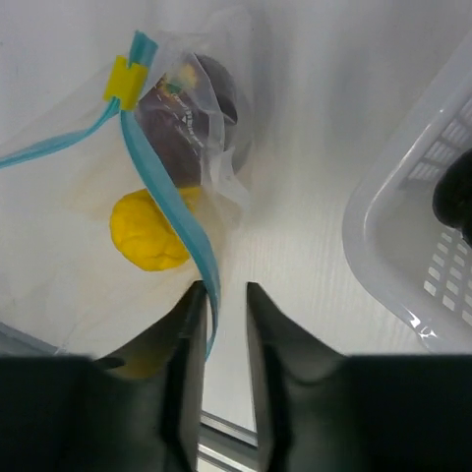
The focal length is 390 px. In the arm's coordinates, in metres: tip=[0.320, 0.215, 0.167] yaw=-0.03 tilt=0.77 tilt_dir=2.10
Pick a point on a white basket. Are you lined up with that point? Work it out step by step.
White basket: at (463, 304)
Where the gripper would land, going straight down: (325, 222)
Offset right in the picture ≈ 0.086 m
Offset up in the picture ≈ -0.018 m
Picture right, in the arm's axes = (cos(yaw), sin(yaw)) = (cos(-0.03), sin(-0.03)) = (1.000, -0.030)
Picture up, in the arm's axes = (-sin(yaw), cos(yaw)) = (0.030, 1.000)
Move = offset right × picture right + offset up × picture up = 0.086 × (1.000, -0.030) + (-0.018) × (0.030, 1.000) = (0.085, -0.021) m
Target = tip + move = (0.320, 0.215) + (0.085, -0.021) = (0.405, 0.194) m
Length of the move = √(0.085² + (-0.021)²) = 0.088 m
Lined up (within 0.02 m)? 0.088 ≥ 0.02, so no
